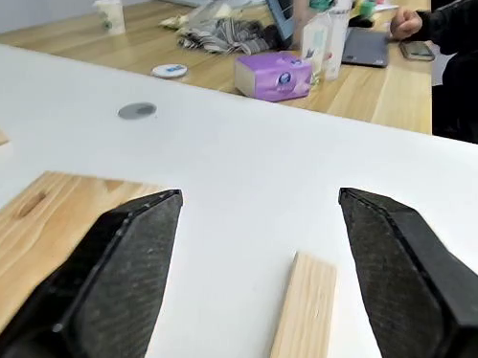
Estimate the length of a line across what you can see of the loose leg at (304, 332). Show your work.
Actual size ~ 3.8 cm
Endpoints: (276, 329), (330, 336)
Size in pixels = sqrt((330 - 276)**2 + (336 - 329)**2) = 54 px
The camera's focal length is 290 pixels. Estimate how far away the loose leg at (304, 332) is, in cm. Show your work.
Depth = focal length * actual size / size in pixels = 290 * 3.8 / 54 = 20.4 cm
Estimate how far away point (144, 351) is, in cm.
7.3
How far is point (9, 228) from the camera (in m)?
0.26
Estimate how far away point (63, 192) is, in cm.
29.3
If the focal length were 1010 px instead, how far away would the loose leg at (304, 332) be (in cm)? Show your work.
Depth = focal length * actual size / size in pixels = 1010 * 3.8 / 54 = 71.1 cm
